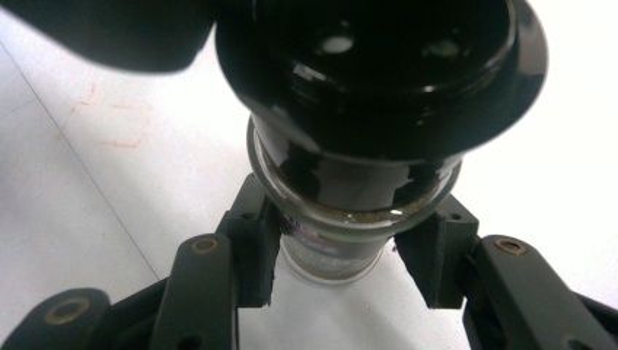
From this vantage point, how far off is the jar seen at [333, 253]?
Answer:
71 mm.
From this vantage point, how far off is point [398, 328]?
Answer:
116 mm.
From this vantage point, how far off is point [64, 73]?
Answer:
173 mm.
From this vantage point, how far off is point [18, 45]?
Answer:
182 mm.
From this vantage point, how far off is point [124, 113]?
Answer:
161 mm.
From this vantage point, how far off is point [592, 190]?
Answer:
141 mm.
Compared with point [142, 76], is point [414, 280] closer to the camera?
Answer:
Yes.
